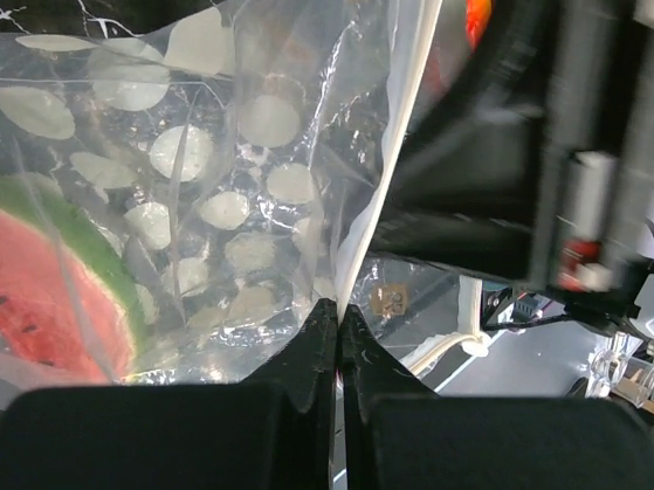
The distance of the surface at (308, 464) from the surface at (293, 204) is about 249 mm.
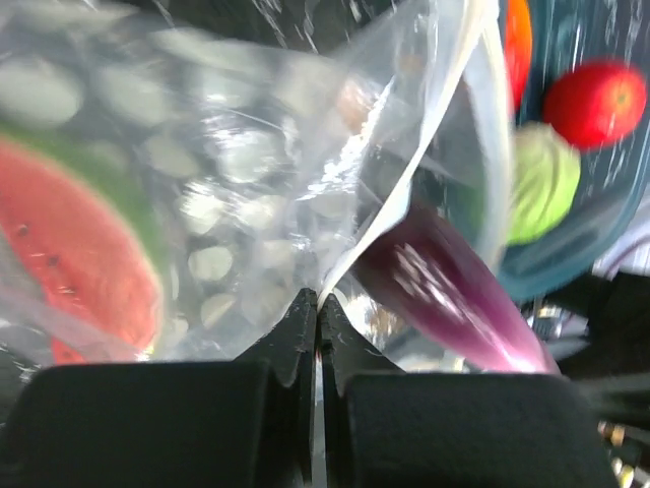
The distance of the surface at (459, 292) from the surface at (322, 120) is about 148 mm.
